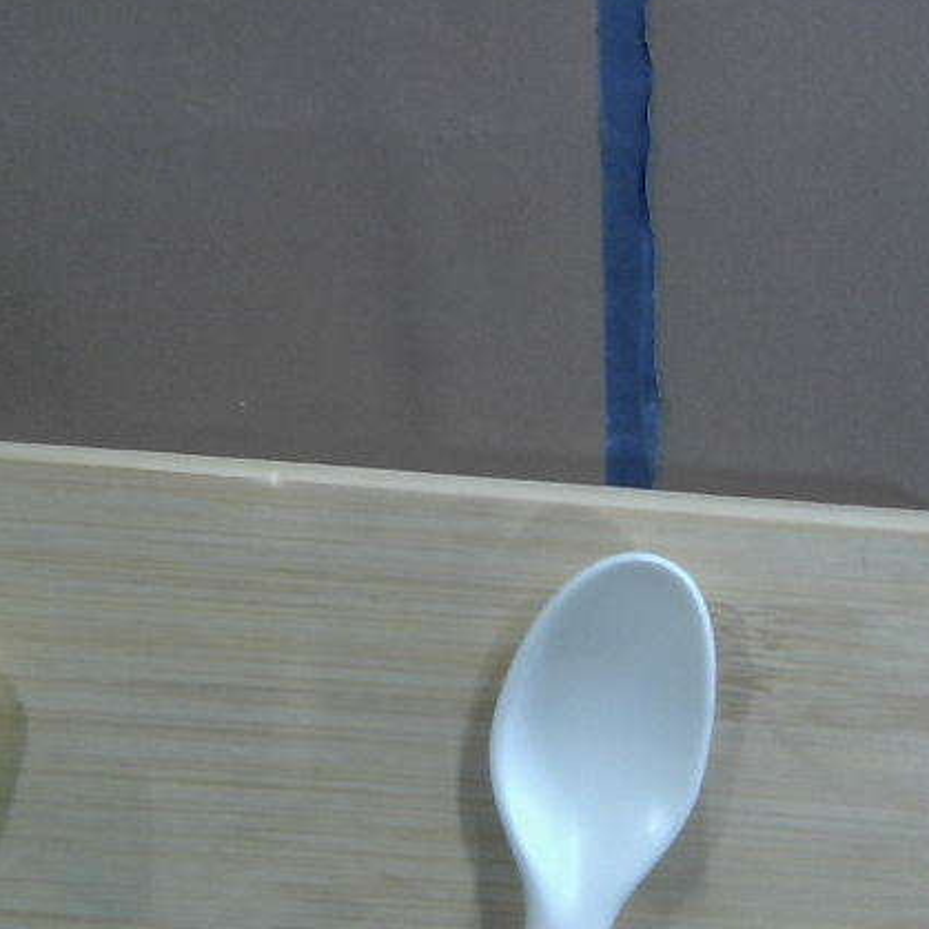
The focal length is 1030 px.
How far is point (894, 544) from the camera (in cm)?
16.7
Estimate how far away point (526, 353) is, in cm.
18.2
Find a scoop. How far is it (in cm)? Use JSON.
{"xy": [601, 728], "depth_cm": 15.6}
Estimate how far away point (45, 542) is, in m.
0.163
